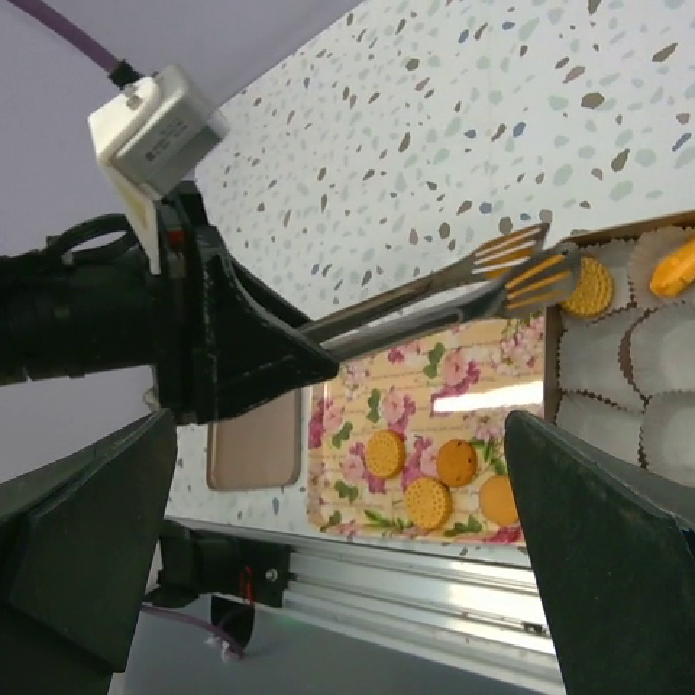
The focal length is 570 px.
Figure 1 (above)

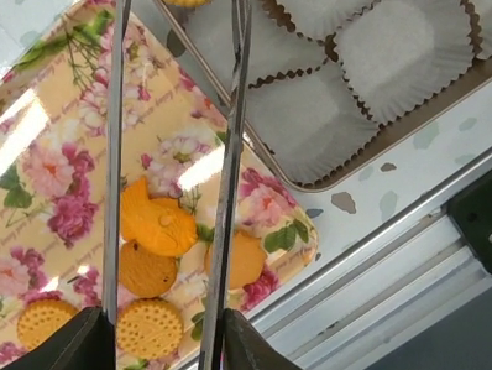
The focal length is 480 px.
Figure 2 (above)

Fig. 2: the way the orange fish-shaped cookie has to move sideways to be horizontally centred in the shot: right.
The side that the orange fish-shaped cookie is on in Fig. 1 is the right.
